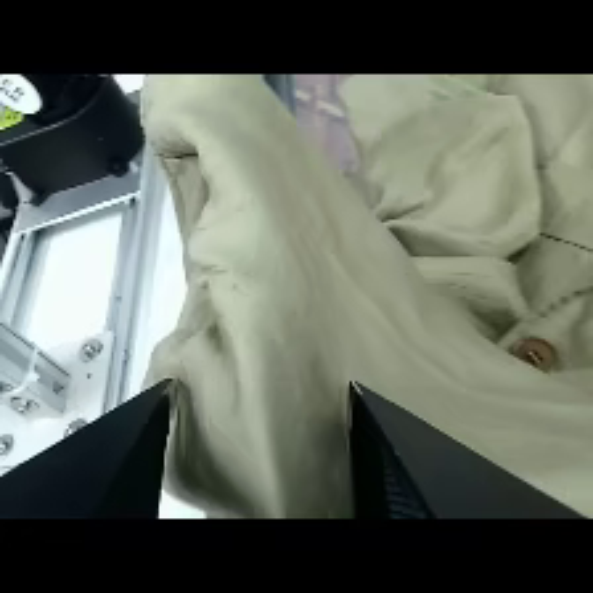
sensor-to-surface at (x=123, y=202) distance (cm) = 63.0
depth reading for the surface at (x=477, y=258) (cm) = 41.3
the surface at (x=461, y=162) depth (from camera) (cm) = 47.5
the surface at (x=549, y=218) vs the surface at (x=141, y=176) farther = surface at (x=141, y=176)
